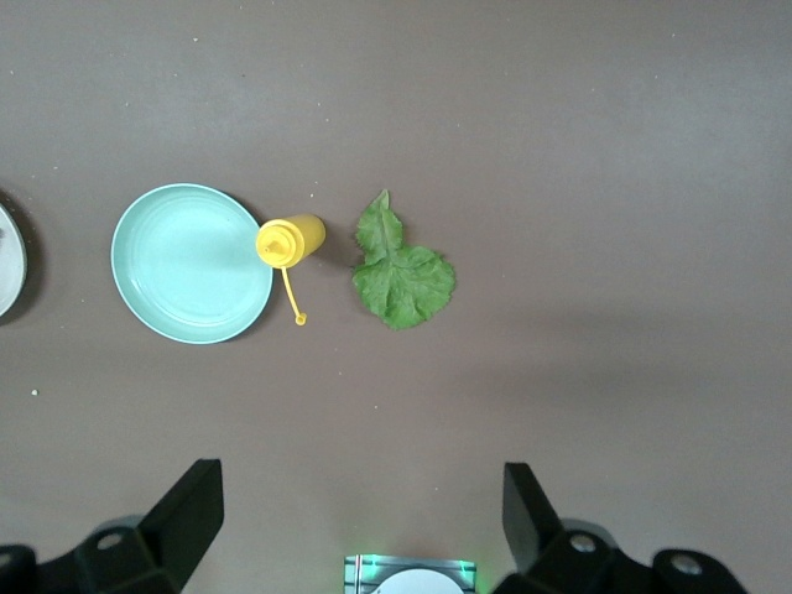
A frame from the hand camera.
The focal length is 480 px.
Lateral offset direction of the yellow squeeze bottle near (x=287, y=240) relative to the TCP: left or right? Left
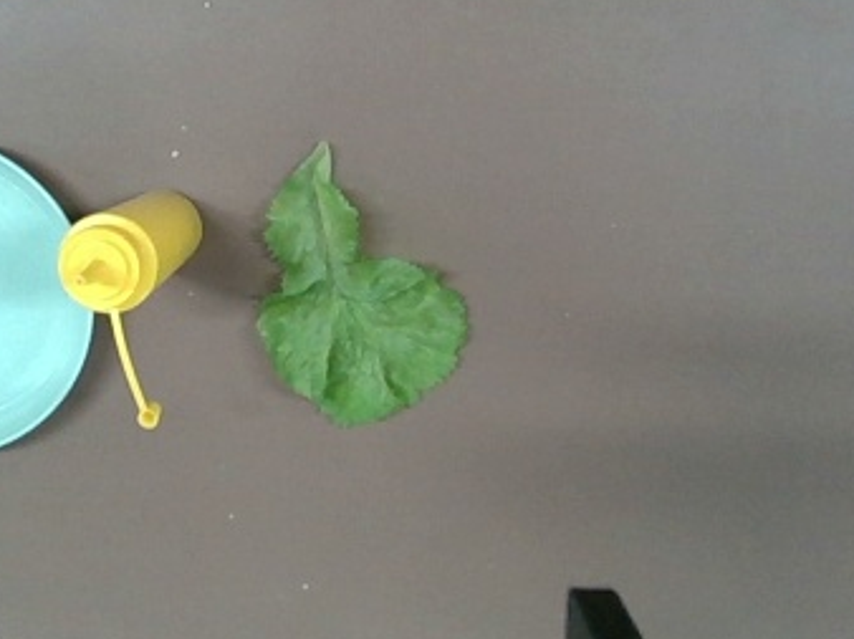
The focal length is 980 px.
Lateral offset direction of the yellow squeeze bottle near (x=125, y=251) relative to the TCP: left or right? Left
